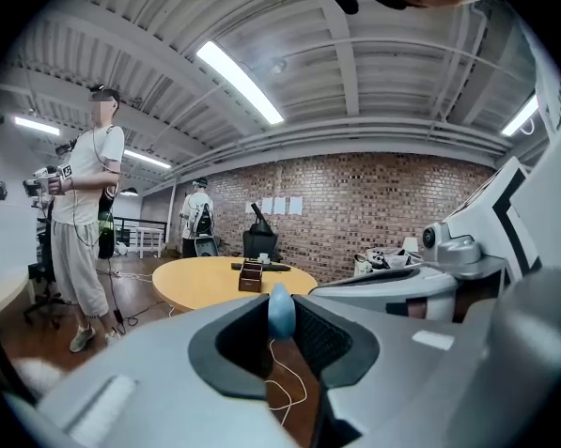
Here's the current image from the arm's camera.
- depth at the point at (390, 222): 1.69 m.
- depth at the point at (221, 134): 2.66 m.
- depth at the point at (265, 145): 2.39 m.
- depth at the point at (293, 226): 2.31 m.
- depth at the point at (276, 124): 2.31 m.
